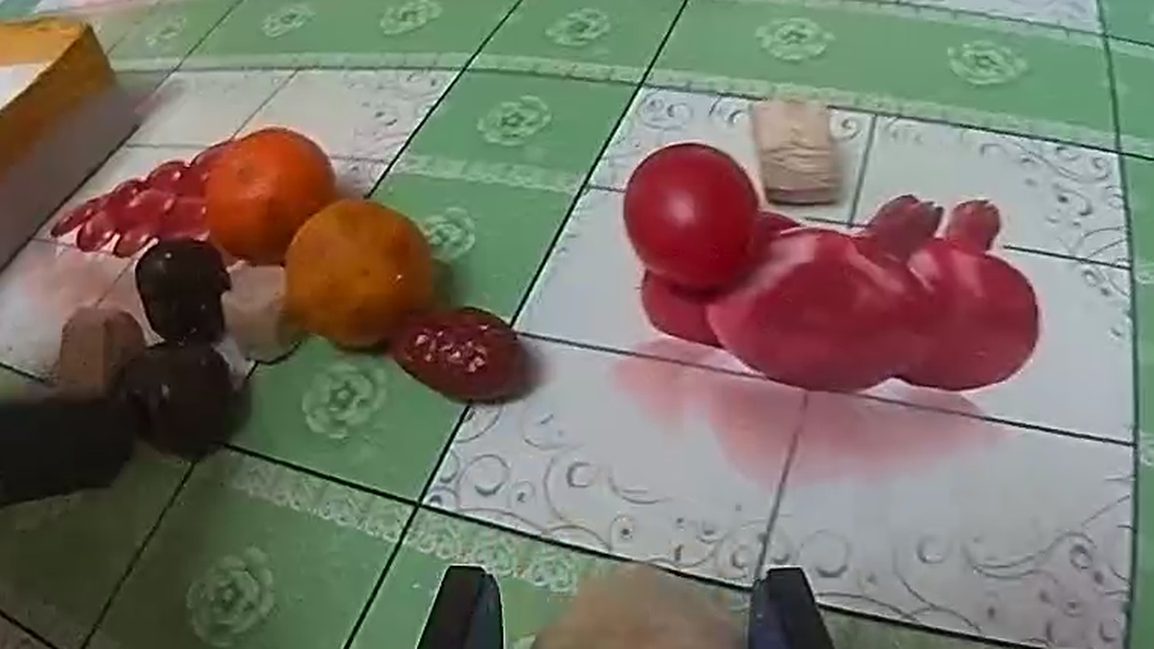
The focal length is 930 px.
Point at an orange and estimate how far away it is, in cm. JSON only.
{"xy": [355, 267], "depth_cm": 18.7}
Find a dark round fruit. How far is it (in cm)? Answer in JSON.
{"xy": [185, 281], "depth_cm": 20.4}
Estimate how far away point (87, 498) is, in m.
0.190
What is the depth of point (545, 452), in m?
0.181
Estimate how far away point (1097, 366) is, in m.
0.173
